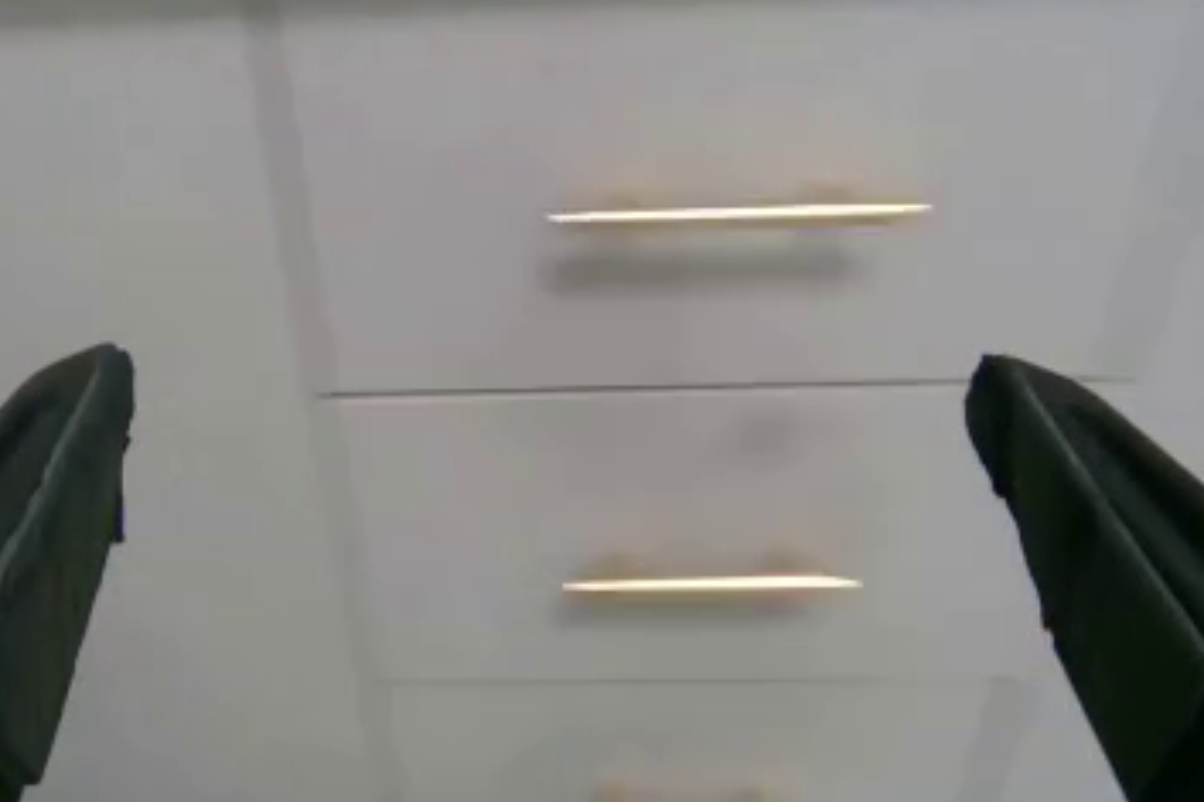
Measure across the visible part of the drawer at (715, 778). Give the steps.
Real size ≈ 41.2 cm
Endpoints: (404, 781), (963, 777)
Size in the image = √((963 - 404)² + (781 - 777)²) = 559 px
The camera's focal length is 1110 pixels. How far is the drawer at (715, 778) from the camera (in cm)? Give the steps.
Depth = focal length · real size / size in the image = 1110 · 41.2 / 559 = 81.8 cm
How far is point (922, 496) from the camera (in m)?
0.649
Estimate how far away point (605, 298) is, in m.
0.570
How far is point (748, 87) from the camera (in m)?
0.501
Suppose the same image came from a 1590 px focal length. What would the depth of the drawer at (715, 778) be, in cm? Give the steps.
Depth = focal length · real size / size in the image = 1590 · 41.2 / 559 = 117.2 cm
